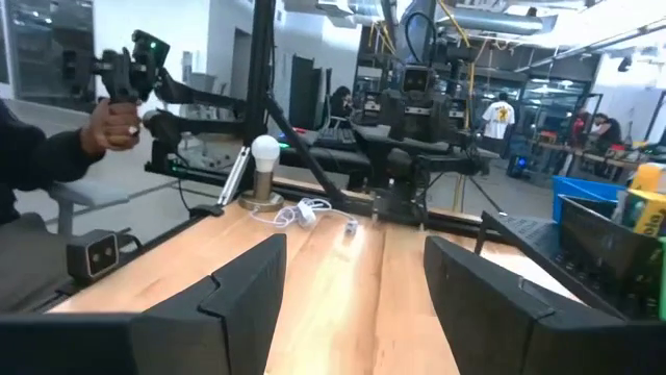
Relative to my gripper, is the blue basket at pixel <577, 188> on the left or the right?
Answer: right
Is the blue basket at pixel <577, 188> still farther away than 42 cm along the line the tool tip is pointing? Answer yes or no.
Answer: no
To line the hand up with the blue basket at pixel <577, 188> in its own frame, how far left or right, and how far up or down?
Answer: right: 30.3 cm and down: 9.2 cm
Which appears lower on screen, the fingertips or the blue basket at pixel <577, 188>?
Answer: the fingertips
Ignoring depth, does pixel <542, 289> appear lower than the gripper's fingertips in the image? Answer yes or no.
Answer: yes
